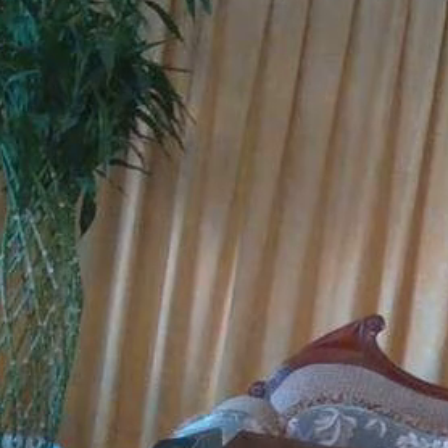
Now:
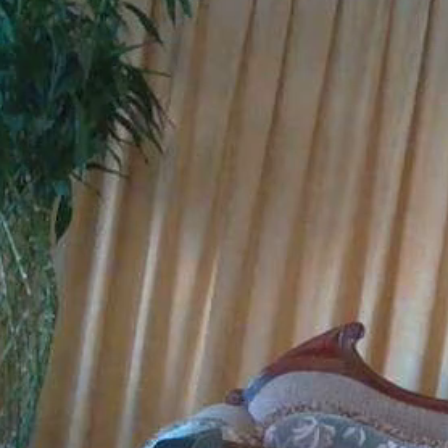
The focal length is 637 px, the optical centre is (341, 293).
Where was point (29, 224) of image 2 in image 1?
[55, 220]
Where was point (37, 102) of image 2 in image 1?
[62, 100]
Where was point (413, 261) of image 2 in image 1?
[432, 254]
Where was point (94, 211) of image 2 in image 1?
[116, 206]
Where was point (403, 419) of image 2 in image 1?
[423, 411]
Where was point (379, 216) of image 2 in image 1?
[398, 209]
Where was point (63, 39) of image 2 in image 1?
[86, 37]
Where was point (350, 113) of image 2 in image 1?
[369, 106]
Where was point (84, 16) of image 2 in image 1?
[106, 14]
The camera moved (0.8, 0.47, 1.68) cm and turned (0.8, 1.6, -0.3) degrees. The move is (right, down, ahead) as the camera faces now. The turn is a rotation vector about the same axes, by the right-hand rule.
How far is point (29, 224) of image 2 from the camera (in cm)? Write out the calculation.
In image 1: (55, 220)
Lens distortion: small
With the camera's turn undone = (55, 220) rotated by (-0.8, -1.6, 0.3) degrees = (34, 227)
Disparity in x = 34 - 29 = 5 px, too small to triangulate
Estimated depth ≈ 182.8 cm
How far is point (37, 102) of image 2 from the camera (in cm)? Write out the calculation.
In image 1: (62, 100)
Lens distortion: small
With the camera's turn undone = (62, 100) rotated by (-0.8, -1.6, 0.3) degrees = (43, 106)
Disparity in x = 43 - 37 = 6 px, too small to triangulate
Estimated depth ≈ 174.3 cm
